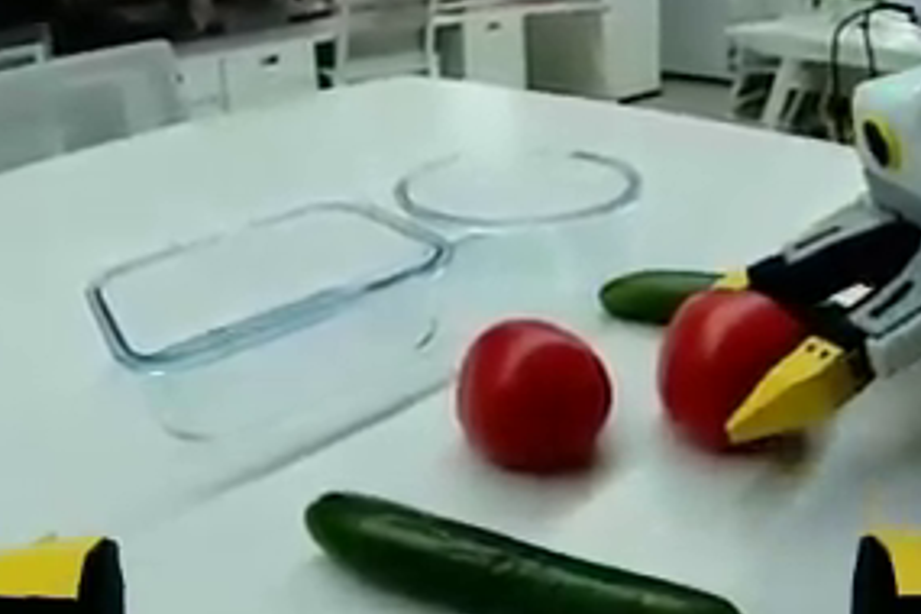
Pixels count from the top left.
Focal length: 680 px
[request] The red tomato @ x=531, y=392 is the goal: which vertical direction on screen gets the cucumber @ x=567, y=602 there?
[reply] Up
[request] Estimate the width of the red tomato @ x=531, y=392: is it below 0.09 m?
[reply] Yes
